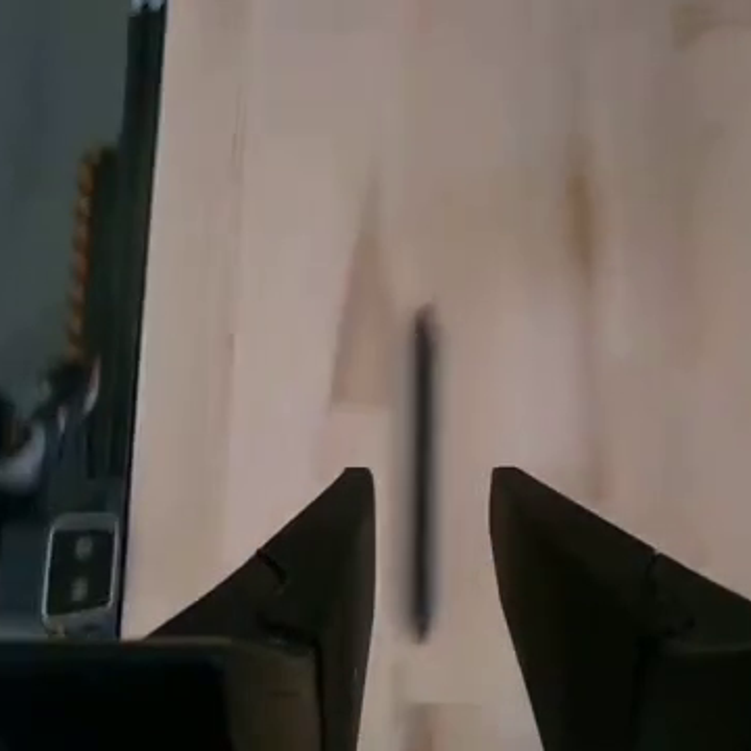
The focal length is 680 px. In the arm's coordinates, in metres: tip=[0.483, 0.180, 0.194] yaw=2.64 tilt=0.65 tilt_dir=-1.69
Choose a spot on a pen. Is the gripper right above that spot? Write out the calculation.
Pen: at (424, 451)
Spot straight below the gripper: (525, 523)
Gap right in the image ~ -0.044 m
Gap up in the image ~ 0.033 m
Image right, in the arm's axes = (cos(yaw), sin(yaw)) = (cos(2.64), sin(2.64)) = (-0.877, 0.481)
Image up, in the arm's axes = (-sin(yaw), cos(yaw)) = (-0.481, -0.877)
Move = gap right * image right + gap up * image up = -0.044 * (-0.877, 0.481) + 0.033 * (-0.481, -0.877) = (0.023, -0.050) m
Target = tip + move = (0.483, 0.180) + (0.023, -0.050) = (0.506, 0.130) m
Distance to move = sqrt(0.023**2 + (-0.050)**2) = 0.055 m
Lined up (within 0.02 m)? 0.055 >= 0.02, so no
